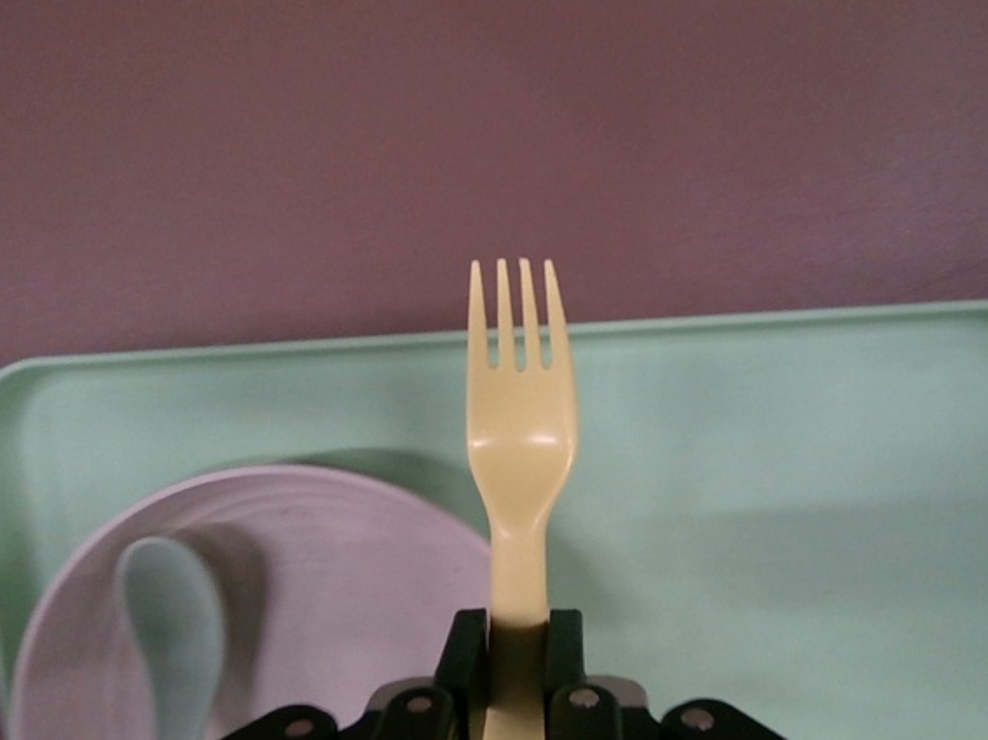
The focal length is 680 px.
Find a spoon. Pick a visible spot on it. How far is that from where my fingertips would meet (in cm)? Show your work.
Where the fingertips would meet: pixel (518, 646), depth ≈ 16.4 cm
Spoon: pixel (168, 590), depth ≈ 23.5 cm
Ahead = object depth − fingertip depth = 23.5 − 16.4 = 7.1 cm
Right of the fingertips ≈ -12.7 cm
Down from the fingertips ≈ 0.7 cm
Total distance = √(ahead² + right² + down²) = √(7.1² + (-12.7)² + 0.7²) = 14.6 cm
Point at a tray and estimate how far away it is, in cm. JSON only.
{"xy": [821, 527], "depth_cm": 23.1}
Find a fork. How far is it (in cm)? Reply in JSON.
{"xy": [521, 397], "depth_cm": 15.3}
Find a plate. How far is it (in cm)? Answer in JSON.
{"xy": [346, 573], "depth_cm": 24.3}
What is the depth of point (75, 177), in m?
0.24
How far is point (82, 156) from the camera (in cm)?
23.5
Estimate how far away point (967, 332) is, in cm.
22.0
